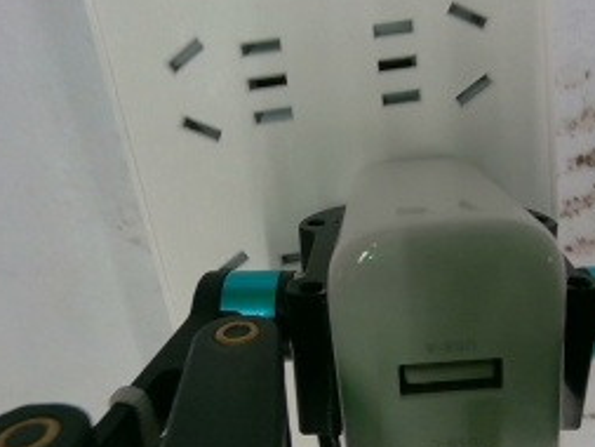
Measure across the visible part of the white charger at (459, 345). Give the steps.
Physical span ≈ 3.0 cm
Edge pixels: (335, 345), (563, 345)
Apparent span = 563 - 335 = 228 px
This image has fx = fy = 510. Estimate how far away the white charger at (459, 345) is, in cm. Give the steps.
Distance = focal length * physical span / apparent span = 510 * 3.0 / 228 = 6.7 cm
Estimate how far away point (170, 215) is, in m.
0.104
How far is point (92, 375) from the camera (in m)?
0.144
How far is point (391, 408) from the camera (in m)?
0.069
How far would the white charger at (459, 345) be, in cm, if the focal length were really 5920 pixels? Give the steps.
Distance = focal length * physical span / apparent span = 5920 * 3.0 / 228 = 77.9 cm
